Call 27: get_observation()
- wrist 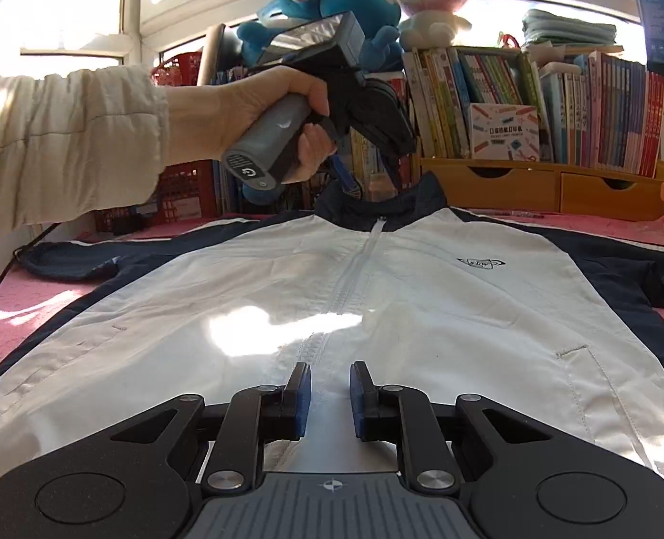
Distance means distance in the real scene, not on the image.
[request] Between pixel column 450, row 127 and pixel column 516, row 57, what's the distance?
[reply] 7.9 inches
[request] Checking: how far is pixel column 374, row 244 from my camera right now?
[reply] 13.7 inches
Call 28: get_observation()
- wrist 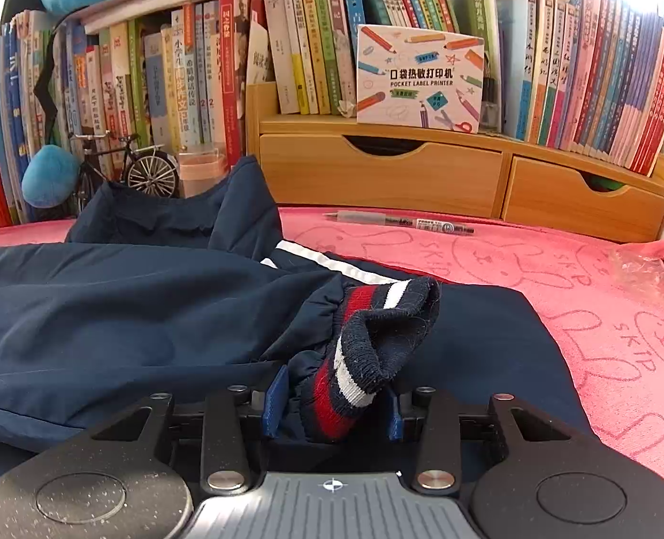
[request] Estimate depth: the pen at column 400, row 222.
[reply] 12.6 inches
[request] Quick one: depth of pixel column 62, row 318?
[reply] 5.7 inches
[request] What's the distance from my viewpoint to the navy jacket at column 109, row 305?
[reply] 6.1 inches
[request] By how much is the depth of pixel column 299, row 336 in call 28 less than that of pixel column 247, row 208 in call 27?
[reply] 19.7 inches
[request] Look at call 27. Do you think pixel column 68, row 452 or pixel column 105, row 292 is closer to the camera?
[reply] pixel column 68, row 452
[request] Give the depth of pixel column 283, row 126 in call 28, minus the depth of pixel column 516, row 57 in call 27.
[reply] -7.6 inches
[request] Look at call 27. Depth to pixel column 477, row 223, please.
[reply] 15.0 inches
